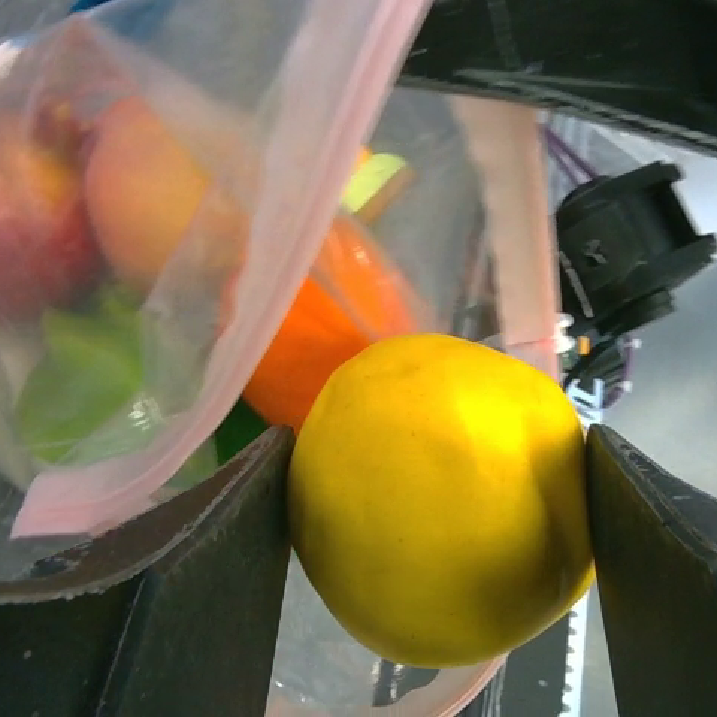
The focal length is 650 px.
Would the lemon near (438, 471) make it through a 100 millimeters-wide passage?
Yes
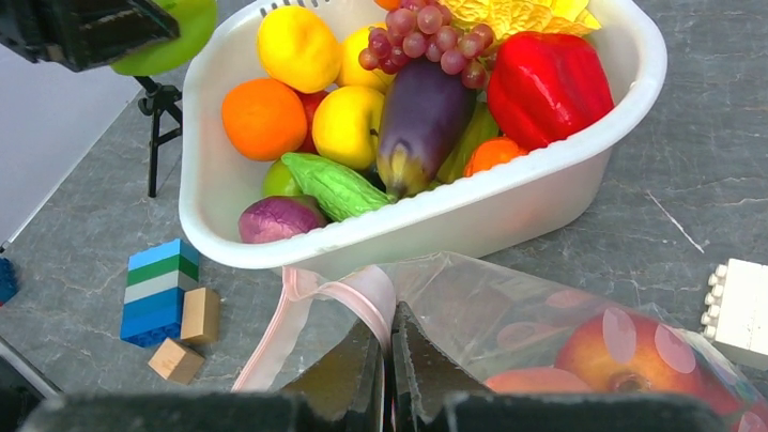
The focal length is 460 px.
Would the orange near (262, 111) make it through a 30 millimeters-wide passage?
No
